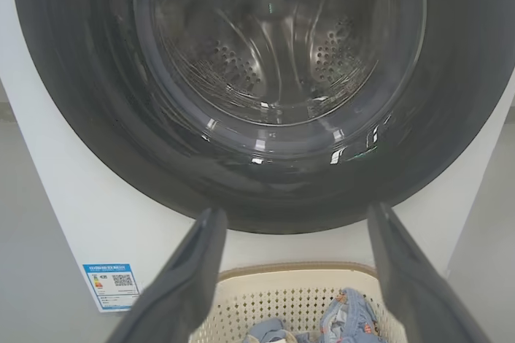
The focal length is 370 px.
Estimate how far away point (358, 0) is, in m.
0.39
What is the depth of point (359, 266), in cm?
54.0
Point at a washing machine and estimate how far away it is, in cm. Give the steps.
Pixel: (257, 44)
Edges: (12, 103), (509, 103)
Span in pixels = 509 − 12 = 497 px
Real span ≈ 57.9 cm
Depth = focal length × real span / span in pixels = 370 × 57.9 / 497 = 43.1 cm
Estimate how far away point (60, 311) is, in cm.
59.0
